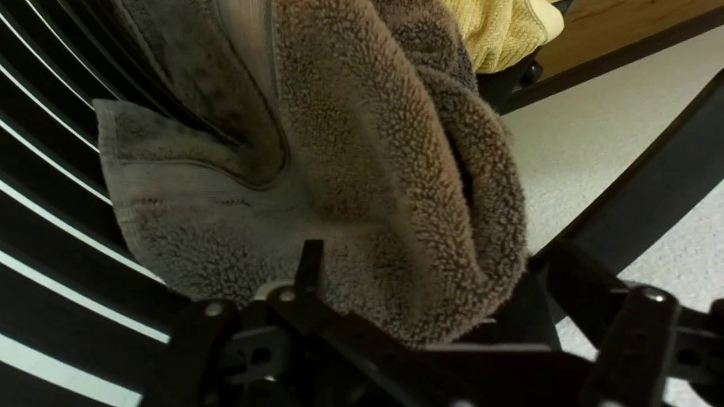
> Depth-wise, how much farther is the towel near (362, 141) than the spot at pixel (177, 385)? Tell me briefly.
Around 4.7 inches, I think.
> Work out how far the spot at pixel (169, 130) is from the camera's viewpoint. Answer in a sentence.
It's roughly 10.0 inches from the lens.
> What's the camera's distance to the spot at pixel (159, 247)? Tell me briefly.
Roughly 7.5 inches from the viewpoint.
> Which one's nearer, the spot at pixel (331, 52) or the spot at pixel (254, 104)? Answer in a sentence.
The spot at pixel (331, 52) sits closer.
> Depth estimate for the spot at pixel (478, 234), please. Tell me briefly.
About 7.1 inches.
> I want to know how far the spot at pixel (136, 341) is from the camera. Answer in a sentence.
It's about 6.8 inches away.
